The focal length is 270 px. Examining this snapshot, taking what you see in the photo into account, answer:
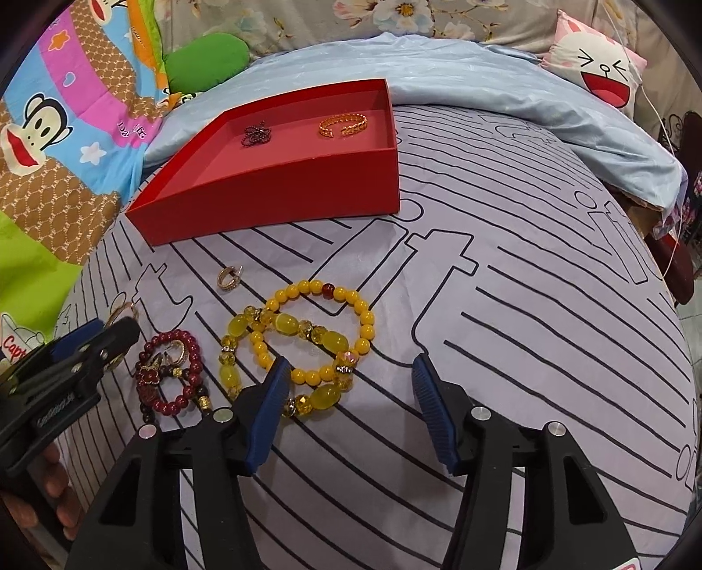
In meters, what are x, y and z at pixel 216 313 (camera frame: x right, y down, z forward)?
(-0.087, 0.012, 0.159)

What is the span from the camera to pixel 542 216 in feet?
0.532

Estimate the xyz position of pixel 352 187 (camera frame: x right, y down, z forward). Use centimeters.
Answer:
(0.0, -6.8, 16.3)

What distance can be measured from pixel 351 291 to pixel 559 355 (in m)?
0.120

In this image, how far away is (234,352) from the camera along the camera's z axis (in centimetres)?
14.2

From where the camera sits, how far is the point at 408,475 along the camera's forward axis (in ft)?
0.318

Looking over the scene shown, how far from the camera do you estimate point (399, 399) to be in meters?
0.117

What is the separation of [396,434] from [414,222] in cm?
13.1

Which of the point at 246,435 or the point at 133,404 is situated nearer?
the point at 246,435

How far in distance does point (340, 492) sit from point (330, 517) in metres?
0.014

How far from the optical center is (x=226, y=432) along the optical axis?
2.66 inches

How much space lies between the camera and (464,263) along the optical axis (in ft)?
0.495

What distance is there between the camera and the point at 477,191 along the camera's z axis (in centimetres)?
18.5

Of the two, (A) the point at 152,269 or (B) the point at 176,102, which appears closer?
(A) the point at 152,269

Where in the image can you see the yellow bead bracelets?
[303, 342]

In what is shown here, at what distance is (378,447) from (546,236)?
171 millimetres

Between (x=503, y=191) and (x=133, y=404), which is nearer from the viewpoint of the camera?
(x=133, y=404)

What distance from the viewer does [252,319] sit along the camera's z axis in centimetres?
14.4
